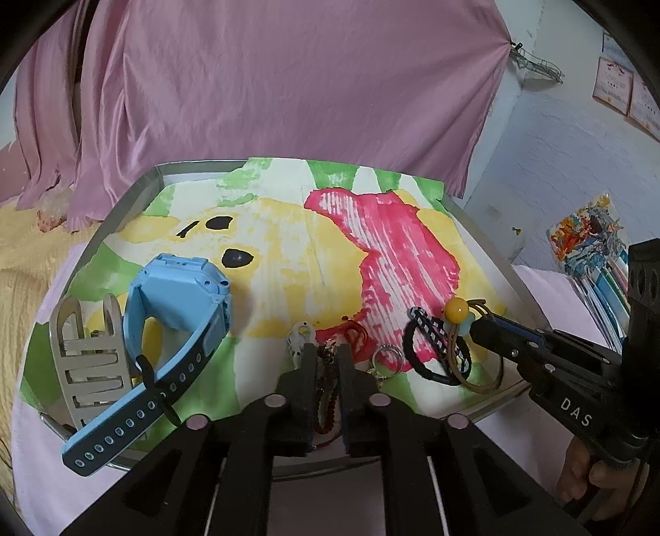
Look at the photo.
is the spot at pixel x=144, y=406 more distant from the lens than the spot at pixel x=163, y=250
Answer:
no
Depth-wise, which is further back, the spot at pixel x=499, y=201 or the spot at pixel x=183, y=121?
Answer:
the spot at pixel x=499, y=201
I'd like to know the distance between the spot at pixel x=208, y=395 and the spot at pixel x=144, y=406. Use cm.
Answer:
4.7 cm
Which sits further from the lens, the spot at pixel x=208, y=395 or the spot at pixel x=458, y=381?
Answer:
the spot at pixel x=458, y=381
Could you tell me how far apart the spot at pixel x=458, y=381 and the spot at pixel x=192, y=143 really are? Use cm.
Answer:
83.4 cm
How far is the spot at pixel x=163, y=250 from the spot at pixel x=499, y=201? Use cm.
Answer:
137.4 cm
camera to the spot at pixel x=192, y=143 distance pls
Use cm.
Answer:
59.8 cm
